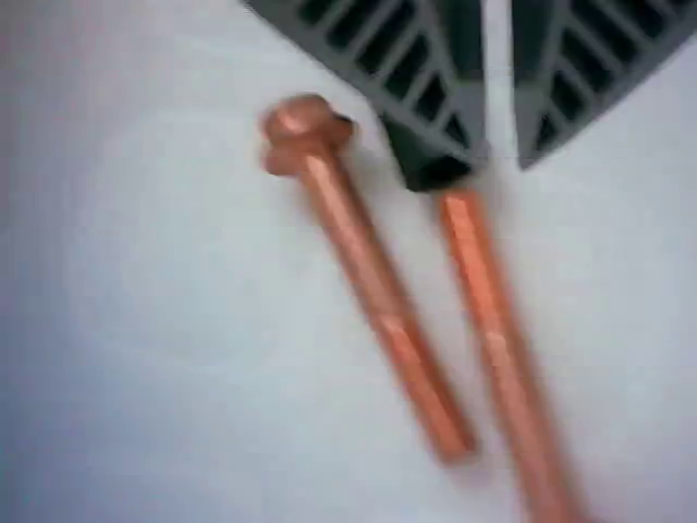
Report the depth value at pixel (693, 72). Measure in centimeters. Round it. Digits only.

21

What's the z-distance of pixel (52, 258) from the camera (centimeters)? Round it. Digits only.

20

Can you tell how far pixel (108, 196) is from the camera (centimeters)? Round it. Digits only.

20

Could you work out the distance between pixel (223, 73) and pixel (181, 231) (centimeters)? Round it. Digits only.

7

